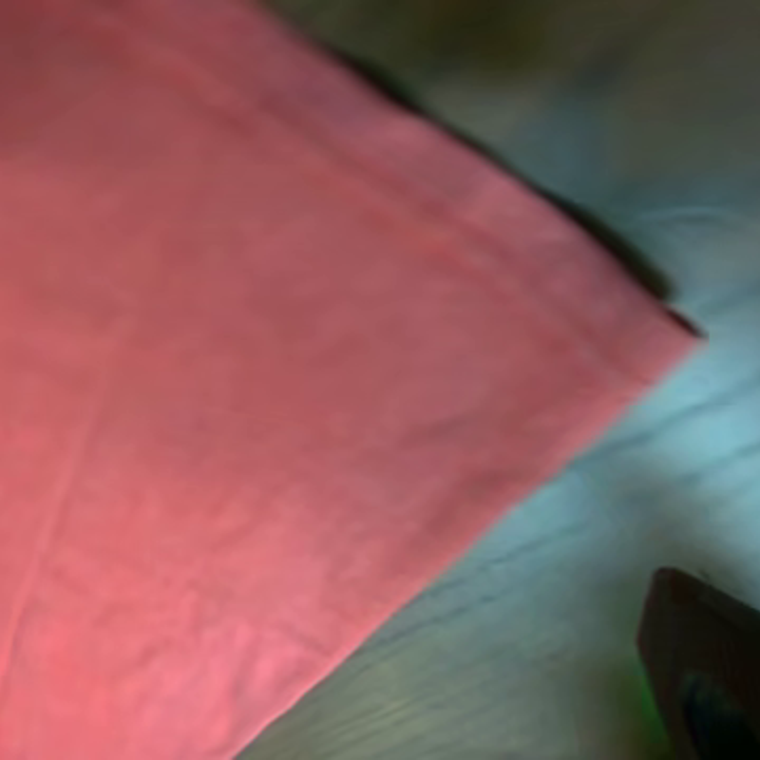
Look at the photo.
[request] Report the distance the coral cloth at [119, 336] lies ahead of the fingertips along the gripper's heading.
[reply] ~82mm.
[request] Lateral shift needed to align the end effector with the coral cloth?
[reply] Left 43mm.
